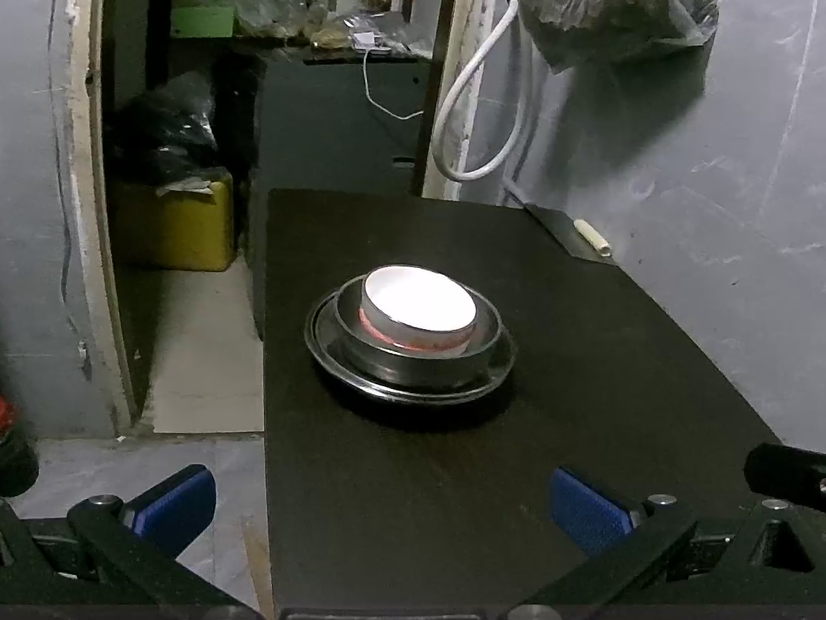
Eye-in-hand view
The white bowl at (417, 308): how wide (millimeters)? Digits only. 85
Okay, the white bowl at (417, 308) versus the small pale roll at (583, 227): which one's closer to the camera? white bowl
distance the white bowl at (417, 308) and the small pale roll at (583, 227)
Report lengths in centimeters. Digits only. 49.6
